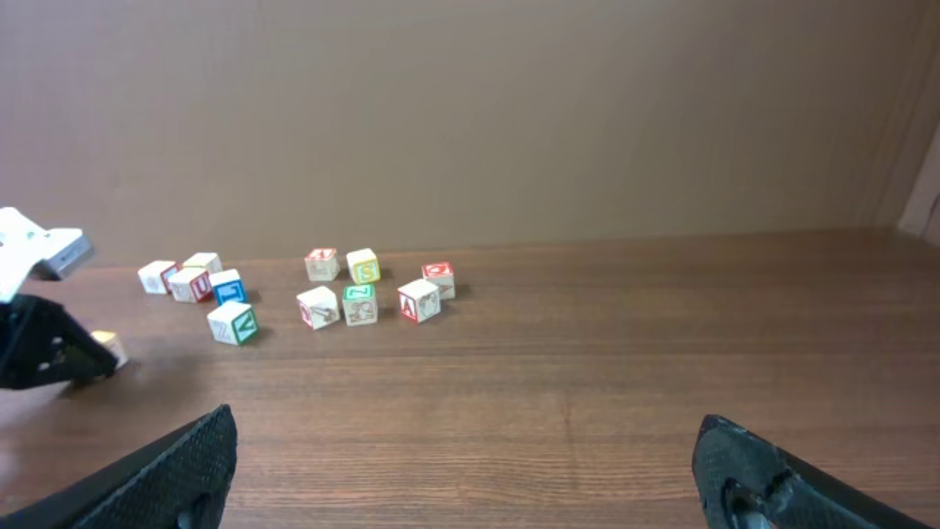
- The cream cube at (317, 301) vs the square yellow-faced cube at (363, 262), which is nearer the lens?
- the cream cube
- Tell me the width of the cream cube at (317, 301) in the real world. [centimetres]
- 3.7 cm
